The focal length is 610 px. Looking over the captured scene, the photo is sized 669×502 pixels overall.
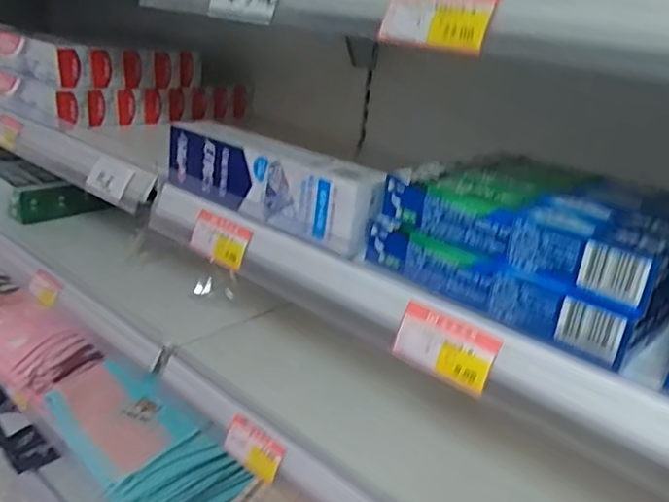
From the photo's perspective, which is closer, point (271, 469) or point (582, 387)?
point (271, 469)

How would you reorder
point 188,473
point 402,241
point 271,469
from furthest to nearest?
point 188,473 > point 271,469 > point 402,241

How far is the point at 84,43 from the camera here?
70.2cm

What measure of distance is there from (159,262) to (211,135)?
42.7cm

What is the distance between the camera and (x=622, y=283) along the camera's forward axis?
13.16 inches

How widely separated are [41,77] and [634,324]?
693mm

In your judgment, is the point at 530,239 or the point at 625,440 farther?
the point at 625,440

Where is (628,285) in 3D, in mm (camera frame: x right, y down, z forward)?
(159, 19, 332)

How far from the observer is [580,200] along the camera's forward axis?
41.3cm

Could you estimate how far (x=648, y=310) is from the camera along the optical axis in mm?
335

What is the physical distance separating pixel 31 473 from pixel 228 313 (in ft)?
2.184

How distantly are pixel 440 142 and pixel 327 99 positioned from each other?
0.185 metres

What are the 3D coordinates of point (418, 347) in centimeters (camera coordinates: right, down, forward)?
(5.6, 6.5, 40.9)

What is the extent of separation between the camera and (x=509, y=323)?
1.242 feet

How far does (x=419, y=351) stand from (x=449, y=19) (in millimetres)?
207

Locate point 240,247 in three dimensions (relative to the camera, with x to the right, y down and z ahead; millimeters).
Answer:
(-79, -3, 518)

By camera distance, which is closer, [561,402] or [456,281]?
[456,281]

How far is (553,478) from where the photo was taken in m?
0.752

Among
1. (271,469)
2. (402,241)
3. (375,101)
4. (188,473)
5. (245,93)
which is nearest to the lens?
(402,241)

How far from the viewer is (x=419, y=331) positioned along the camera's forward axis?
411 mm

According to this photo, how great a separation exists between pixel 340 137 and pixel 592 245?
539mm

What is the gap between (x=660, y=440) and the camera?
0.730 meters

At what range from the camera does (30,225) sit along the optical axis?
1049mm
